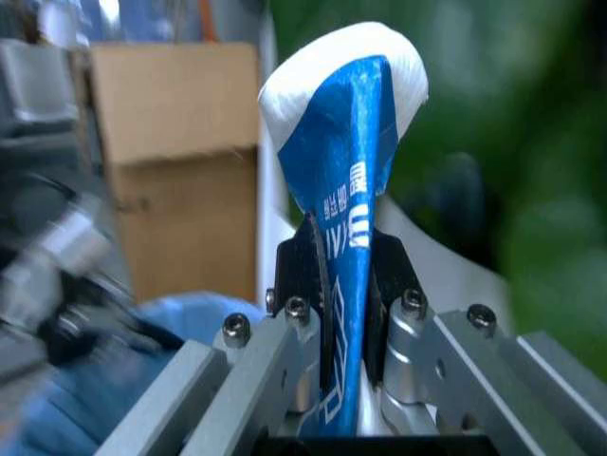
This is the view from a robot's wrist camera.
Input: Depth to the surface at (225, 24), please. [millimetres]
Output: 901mm
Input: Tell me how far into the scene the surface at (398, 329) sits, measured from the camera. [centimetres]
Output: 8.6cm
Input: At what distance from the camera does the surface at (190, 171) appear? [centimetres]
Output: 73.4cm
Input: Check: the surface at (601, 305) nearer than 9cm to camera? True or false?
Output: false
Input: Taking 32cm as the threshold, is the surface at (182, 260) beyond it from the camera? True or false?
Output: true
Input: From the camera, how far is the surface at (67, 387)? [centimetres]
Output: 27.8cm
